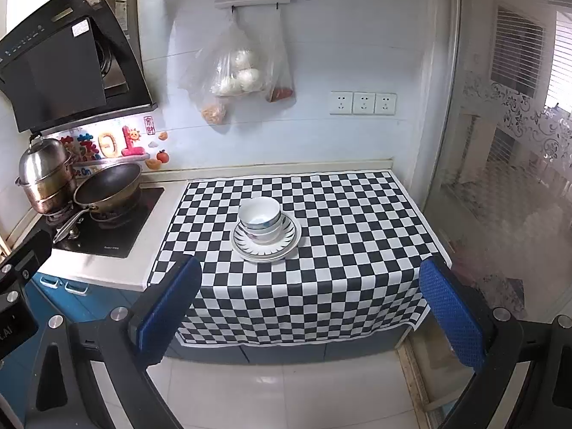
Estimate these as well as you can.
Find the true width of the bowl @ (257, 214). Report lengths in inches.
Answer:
4.6 in
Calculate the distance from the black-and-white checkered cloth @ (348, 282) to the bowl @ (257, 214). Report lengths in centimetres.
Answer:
30.8 cm
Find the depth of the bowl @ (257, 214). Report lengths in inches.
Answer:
28.3 in
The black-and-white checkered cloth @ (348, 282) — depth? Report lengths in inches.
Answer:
25.4 in
